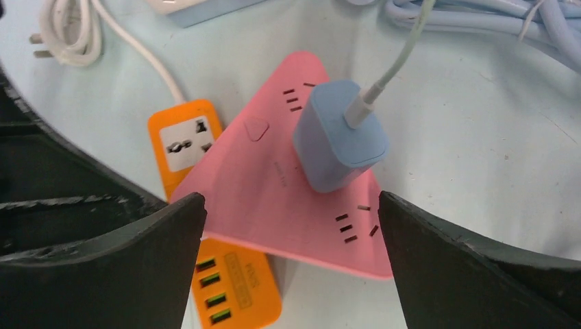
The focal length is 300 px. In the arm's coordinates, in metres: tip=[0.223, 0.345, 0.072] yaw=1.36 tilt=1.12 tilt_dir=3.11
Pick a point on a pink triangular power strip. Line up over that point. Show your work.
Pink triangular power strip: pixel (271, 216)
Spot straight below the gripper: (300, 201)
Offset right in the image ≈ -0.015 m
Offset up in the image ≈ -0.008 m
Image right, in the arm's axes = (cos(yaw), sin(yaw)) = (cos(1.36), sin(1.36)) = (0.209, 0.978)
Image up, in the arm's axes = (-sin(yaw), cos(yaw)) = (-0.978, 0.209)
Move = offset right × image right + offset up × image up = -0.015 × (0.209, 0.978) + (-0.008) × (-0.978, 0.209) = (0.005, -0.016) m
Target = tip + move = (0.223, 0.345) + (0.005, -0.016) = (0.228, 0.329) m
Distance to move = √(0.005² + (-0.016)²) = 0.017 m
Lined up before moving (within 0.02 m)? 0.017 < 0.02, so yes
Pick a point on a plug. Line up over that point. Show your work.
Plug: pixel (340, 138)
Spot straight below the gripper: (300, 201)
Offset right in the image ≈ 0.029 m
Offset up in the image ≈ 0.025 m
Image right, in the arm's axes = (cos(yaw), sin(yaw)) = (cos(1.36), sin(1.36)) = (0.209, 0.978)
Image up, in the arm's axes = (-sin(yaw), cos(yaw)) = (-0.978, 0.209)
Move = offset right × image right + offset up × image up = 0.029 × (0.209, 0.978) + 0.025 × (-0.978, 0.209) = (-0.018, 0.034) m
Target = tip + move = (0.223, 0.345) + (-0.018, 0.034) = (0.205, 0.379) m
Distance to move = √((-0.018)² + 0.034²) = 0.038 m
Lined up before moving (within 0.02 m)? 0.038 ≥ 0.02, so no
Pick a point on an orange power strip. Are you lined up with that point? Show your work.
Orange power strip: pixel (236, 297)
Spot straight below the gripper: (300, 201)
Offset right in the image ≈ -0.042 m
Offset up in the image ≈ -0.055 m
Image right, in the arm's axes = (cos(yaw), sin(yaw)) = (cos(1.36), sin(1.36)) = (0.209, 0.978)
Image up, in the arm's axes = (-sin(yaw), cos(yaw)) = (-0.978, 0.209)
Move = offset right × image right + offset up × image up = -0.042 × (0.209, 0.978) + (-0.055) × (-0.978, 0.209) = (0.045, -0.053) m
Target = tip + move = (0.223, 0.345) + (0.045, -0.053) = (0.268, 0.292) m
Distance to move = √(0.045² + (-0.053)²) = 0.070 m
Lined up (within 0.02 m)? 0.070 ≥ 0.02, so no
